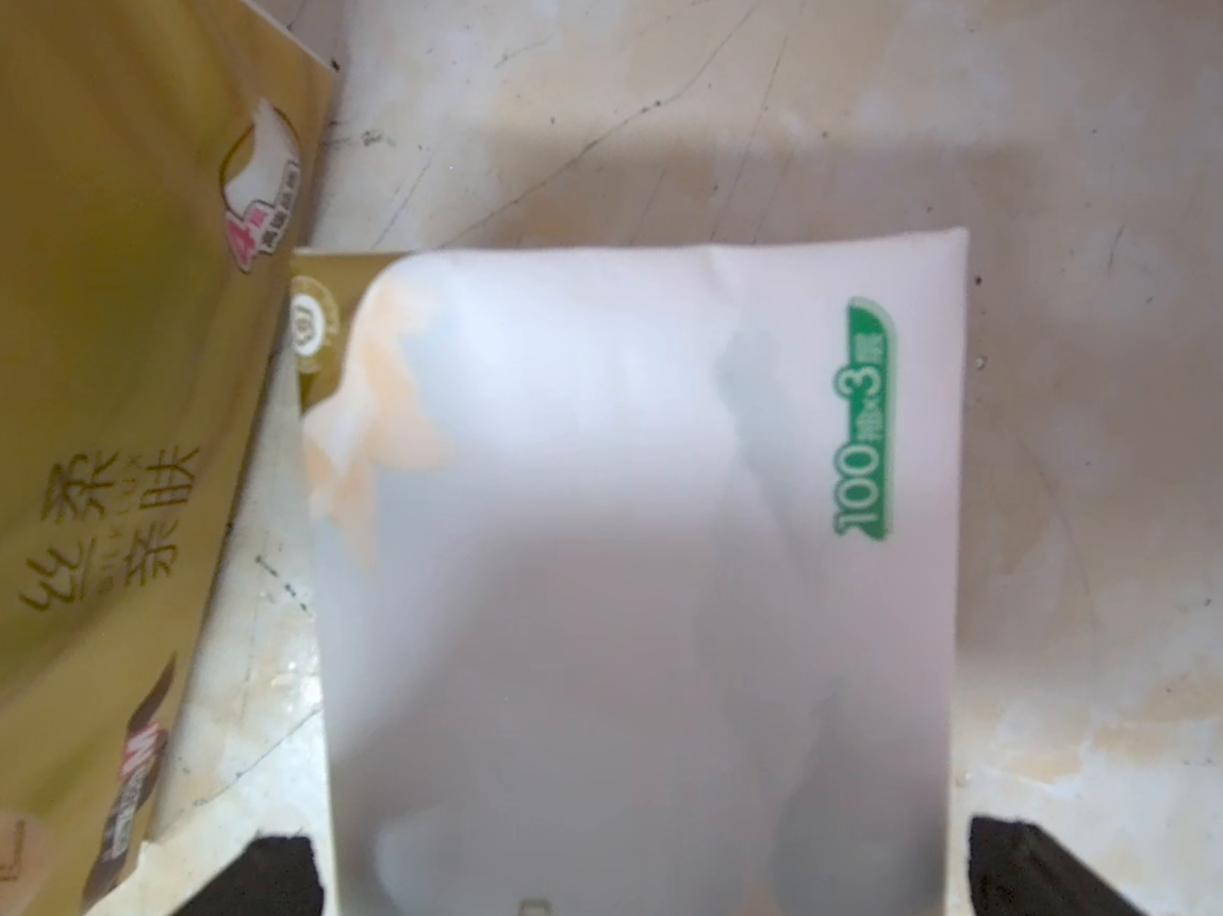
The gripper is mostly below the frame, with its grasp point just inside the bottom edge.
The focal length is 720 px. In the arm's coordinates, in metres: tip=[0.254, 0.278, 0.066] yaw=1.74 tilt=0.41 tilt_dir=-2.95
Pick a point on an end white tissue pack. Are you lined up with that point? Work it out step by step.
End white tissue pack: pixel (635, 453)
Spot straight below the gripper: (644, 720)
Gap right in the image ≈ -0.001 m
Gap up in the image ≈ 0.055 m
Image right, in the arm's axes = (cos(yaw), sin(yaw)) = (cos(1.74), sin(1.74)) = (-0.168, 0.986)
Image up, in the arm's axes = (-sin(yaw), cos(yaw)) = (-0.986, -0.168)
Move = gap right · image right + gap up · image up = -0.001 · (-0.168, 0.986) + 0.055 · (-0.986, -0.168) = (-0.054, -0.010) m
New position = tip + move = (0.254, 0.278) + (-0.054, -0.010) = (0.200, 0.268) m
Distance to move = √((-0.054)² + (-0.010)²) = 0.055 m
Lined up (within 0.02 m)? 0.055 ≥ 0.02, so no
